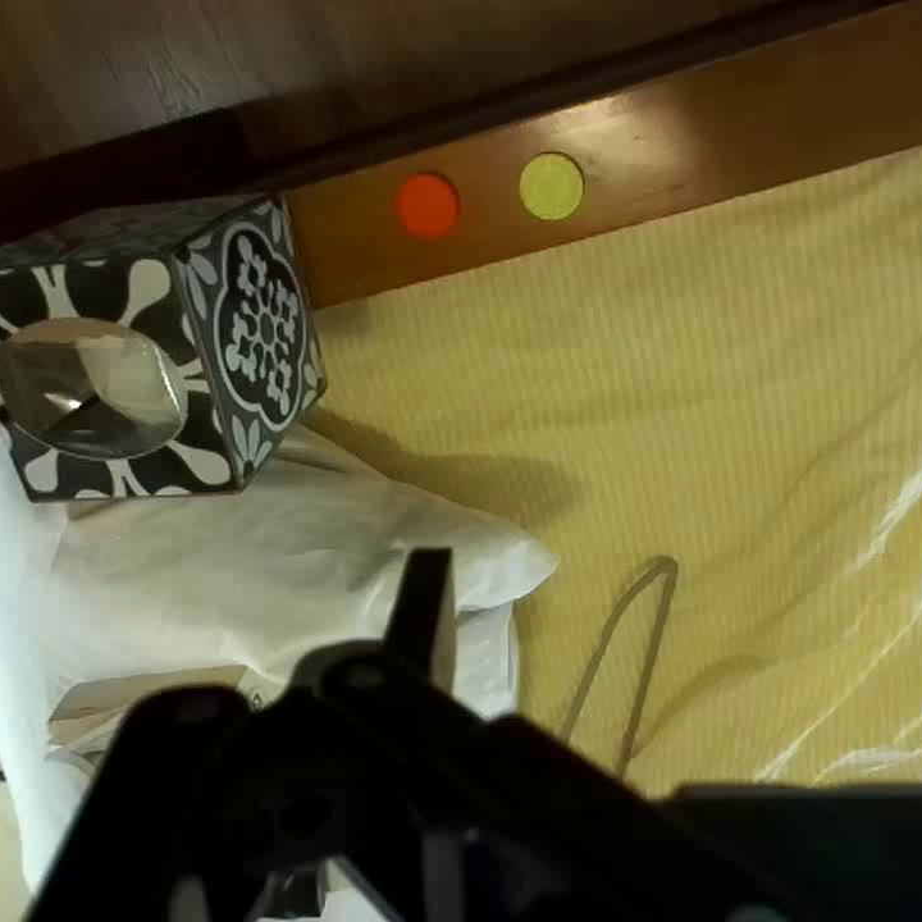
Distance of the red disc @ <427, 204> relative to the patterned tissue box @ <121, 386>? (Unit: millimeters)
188
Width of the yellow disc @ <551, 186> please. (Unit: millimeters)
36
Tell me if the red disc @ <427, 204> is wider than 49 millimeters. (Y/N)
N
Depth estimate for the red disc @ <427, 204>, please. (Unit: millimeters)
520
